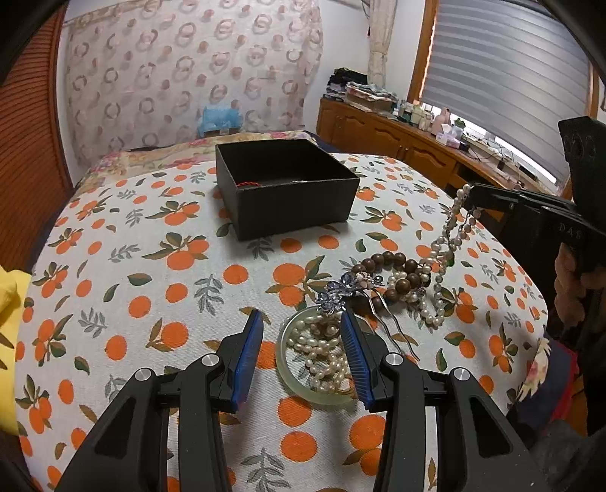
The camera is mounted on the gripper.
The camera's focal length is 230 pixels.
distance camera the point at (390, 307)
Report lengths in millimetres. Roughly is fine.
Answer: About 187mm.
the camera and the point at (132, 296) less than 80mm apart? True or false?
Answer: False.
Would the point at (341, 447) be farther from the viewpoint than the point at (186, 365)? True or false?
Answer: False.
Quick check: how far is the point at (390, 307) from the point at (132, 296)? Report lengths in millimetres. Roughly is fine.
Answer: About 220mm.
